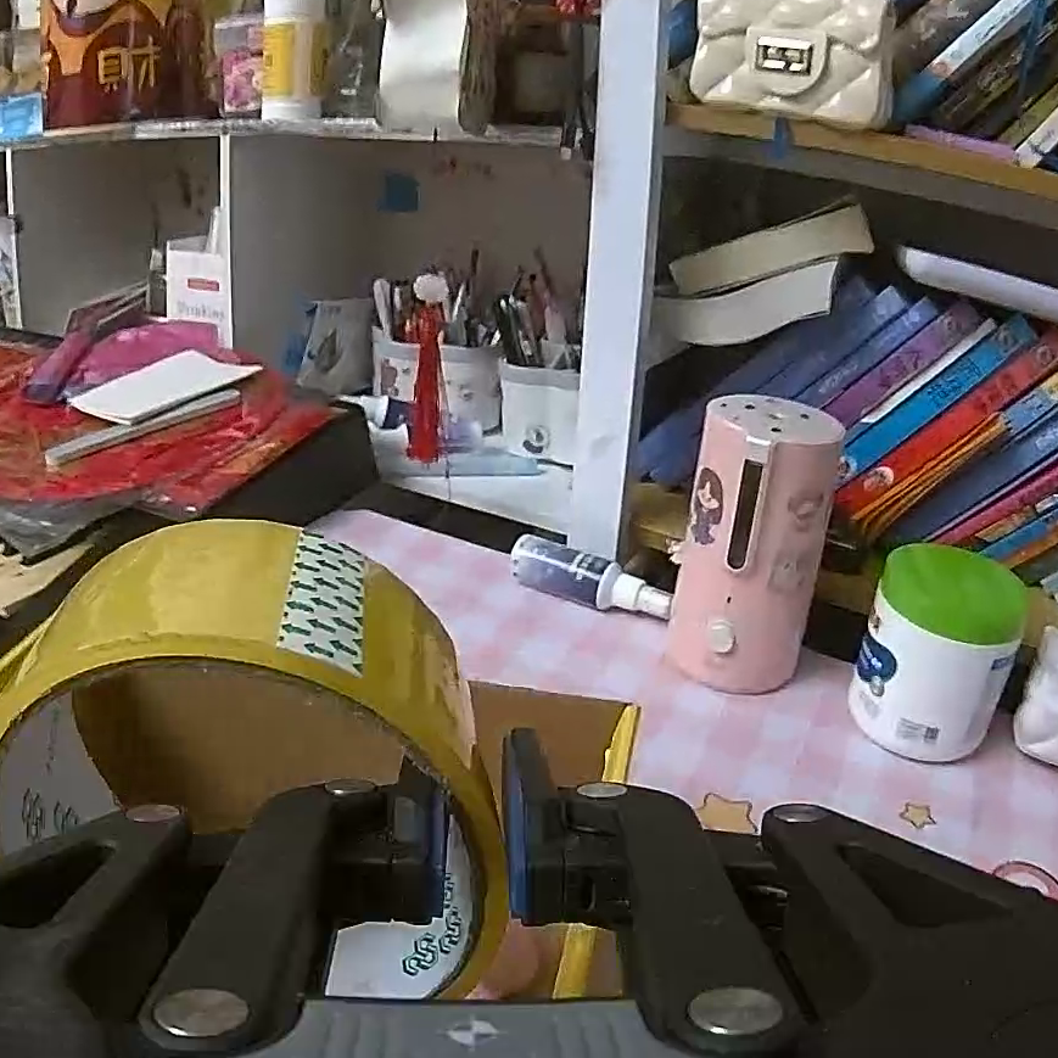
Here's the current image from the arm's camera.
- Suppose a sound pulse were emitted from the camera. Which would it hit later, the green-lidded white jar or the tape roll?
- The green-lidded white jar.
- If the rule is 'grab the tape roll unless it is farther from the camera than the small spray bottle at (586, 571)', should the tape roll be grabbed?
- Yes.
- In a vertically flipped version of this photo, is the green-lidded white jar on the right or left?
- Right.
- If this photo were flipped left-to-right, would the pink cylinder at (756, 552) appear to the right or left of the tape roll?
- Left.
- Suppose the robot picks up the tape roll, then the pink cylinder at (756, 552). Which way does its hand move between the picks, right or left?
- Right.
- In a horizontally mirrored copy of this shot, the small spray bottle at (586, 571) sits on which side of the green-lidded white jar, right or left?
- Right.
